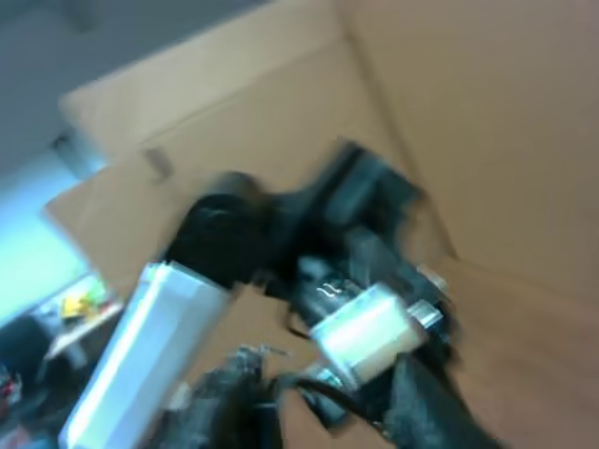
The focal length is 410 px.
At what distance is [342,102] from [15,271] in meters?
3.690

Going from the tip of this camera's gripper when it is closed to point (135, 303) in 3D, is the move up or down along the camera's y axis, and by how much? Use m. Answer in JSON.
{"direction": "down", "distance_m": 0.024}

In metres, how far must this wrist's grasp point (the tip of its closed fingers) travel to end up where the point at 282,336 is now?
0.984

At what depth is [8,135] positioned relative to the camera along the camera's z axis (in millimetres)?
3440

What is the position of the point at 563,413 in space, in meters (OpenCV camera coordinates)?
(0.399, 0.287, 0.577)

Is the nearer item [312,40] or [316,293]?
[316,293]

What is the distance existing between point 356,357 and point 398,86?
2.696 feet

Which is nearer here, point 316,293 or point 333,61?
point 316,293

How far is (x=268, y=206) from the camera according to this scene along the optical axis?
0.988 feet

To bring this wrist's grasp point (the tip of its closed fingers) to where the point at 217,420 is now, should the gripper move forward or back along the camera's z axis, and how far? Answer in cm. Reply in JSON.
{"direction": "back", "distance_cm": 3.1}

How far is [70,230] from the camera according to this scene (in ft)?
2.898

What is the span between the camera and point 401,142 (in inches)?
42.25

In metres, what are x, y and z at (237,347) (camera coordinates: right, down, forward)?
(-0.150, 0.303, 1.015)

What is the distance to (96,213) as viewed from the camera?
0.893 metres

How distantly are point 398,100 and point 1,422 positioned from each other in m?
4.067

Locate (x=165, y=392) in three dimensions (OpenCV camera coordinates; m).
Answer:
(-0.100, 0.127, 0.314)

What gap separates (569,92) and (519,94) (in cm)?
8.4

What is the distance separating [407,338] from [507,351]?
2.241ft

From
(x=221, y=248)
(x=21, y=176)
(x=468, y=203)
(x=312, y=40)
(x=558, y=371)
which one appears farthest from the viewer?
(x=21, y=176)

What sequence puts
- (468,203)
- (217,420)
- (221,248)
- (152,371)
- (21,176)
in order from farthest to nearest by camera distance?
1. (21,176)
2. (468,203)
3. (152,371)
4. (221,248)
5. (217,420)

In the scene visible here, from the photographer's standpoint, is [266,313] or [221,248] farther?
[266,313]

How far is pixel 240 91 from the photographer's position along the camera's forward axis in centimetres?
95.4

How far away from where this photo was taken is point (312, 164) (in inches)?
40.35

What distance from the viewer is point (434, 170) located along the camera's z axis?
93.9 cm

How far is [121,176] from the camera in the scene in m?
0.897

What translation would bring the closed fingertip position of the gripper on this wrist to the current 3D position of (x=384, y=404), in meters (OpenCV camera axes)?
(0.036, 0.058, 0.109)

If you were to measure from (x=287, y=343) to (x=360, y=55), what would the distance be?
0.764 meters
